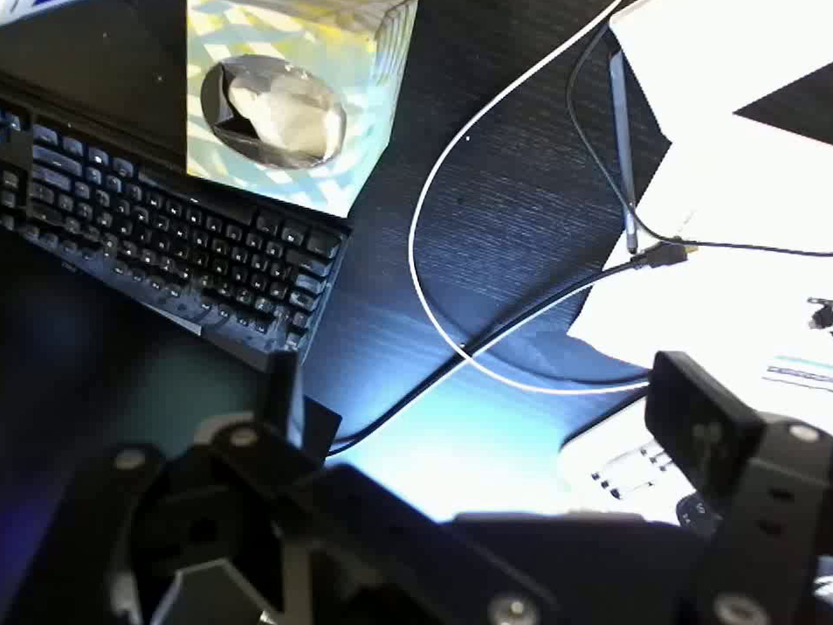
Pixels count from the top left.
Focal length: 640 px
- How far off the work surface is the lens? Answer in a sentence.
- The camera is at 0.486 m.
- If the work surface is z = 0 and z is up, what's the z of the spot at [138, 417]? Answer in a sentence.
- It's 0.188 m up.
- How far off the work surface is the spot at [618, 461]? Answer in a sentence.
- It's 0.023 m up.
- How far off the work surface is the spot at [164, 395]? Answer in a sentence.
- Its height is 0.160 m.
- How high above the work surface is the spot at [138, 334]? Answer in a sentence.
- It's 0.121 m up.
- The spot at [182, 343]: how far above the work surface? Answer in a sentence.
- Its height is 0.109 m.
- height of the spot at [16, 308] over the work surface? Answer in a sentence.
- It's 0.159 m up.
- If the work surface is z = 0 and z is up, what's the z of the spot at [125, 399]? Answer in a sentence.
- Its height is 0.182 m.
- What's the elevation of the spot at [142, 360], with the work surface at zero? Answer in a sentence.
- It's 0.143 m up.
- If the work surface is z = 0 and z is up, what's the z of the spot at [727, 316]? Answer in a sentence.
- It's 0.000 m up.
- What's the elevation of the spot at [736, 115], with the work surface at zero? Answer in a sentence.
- Its height is 0.000 m.
